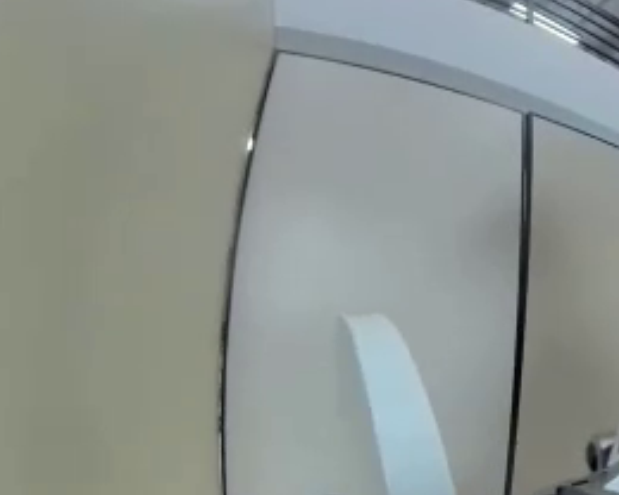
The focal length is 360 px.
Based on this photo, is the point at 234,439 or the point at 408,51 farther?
the point at 408,51

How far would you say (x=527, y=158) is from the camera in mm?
1087

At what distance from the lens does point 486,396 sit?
92.6 centimetres

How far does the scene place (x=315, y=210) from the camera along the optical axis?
3.415 ft

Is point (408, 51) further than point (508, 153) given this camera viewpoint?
Yes

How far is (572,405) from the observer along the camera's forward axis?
0.91m

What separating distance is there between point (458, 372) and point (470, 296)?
0.784ft

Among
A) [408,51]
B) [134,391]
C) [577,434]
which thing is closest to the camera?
[134,391]

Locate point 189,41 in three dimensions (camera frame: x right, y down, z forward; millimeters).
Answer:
(-173, -273, 488)

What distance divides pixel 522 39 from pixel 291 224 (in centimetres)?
207.0

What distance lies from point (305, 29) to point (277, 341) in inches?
65.20

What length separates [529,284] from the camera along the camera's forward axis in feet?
3.27

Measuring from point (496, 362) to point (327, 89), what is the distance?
3.280 feet

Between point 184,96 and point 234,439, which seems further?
point 234,439

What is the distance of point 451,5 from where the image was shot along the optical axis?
1.96 metres

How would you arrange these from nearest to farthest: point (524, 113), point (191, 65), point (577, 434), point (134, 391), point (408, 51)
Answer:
point (134, 391) → point (191, 65) → point (577, 434) → point (524, 113) → point (408, 51)

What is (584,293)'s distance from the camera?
98.4 centimetres

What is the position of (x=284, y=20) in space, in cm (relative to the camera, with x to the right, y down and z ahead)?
(-19.8, -119.5, 188.9)

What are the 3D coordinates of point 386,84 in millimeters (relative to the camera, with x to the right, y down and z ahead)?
(217, -529, 1128)

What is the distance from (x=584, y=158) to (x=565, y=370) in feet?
2.71

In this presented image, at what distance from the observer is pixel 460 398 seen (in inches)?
36.54

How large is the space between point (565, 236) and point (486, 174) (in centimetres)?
36.3

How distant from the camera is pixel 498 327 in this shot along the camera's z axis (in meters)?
0.97
